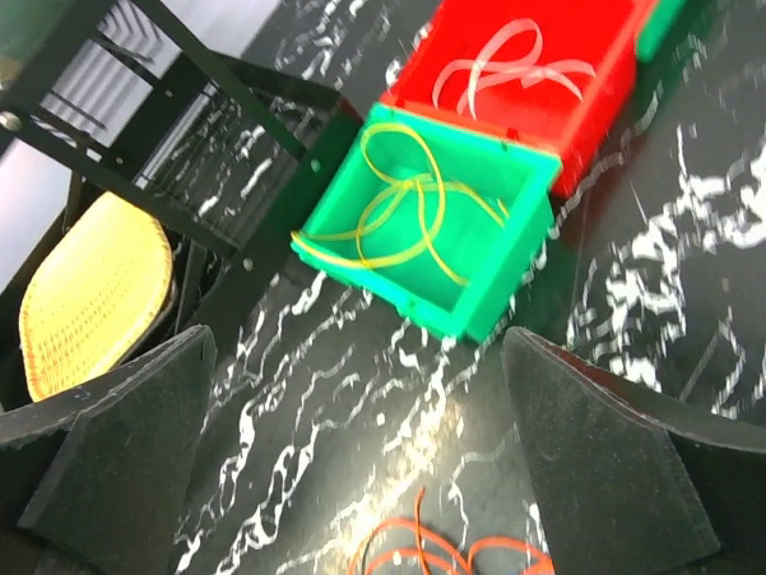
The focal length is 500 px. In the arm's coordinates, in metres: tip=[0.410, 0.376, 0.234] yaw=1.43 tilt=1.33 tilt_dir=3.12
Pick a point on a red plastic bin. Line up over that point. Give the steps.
Red plastic bin: at (589, 21)
Where the gripper would land: (504, 427)
Offset right in the image ≈ 0.102 m
Offset up in the image ≈ 0.250 m
Image right, in the arm's axes = (cos(yaw), sin(yaw)) = (cos(1.43), sin(1.43)) = (0.140, 0.990)
Image up, in the arm's axes = (-sin(yaw), cos(yaw)) = (-0.990, 0.140)
Move = offset right × image right + offset up × image up = 0.102 × (0.140, 0.990) + 0.250 × (-0.990, 0.140) = (-0.233, 0.136) m
Target = tip + move = (0.410, 0.376) + (-0.233, 0.136) = (0.177, 0.512) m
Length of the move = √((-0.233)² + 0.136²) = 0.270 m
Already lined up (within 0.02 m)? 0.270 ≥ 0.02, so no
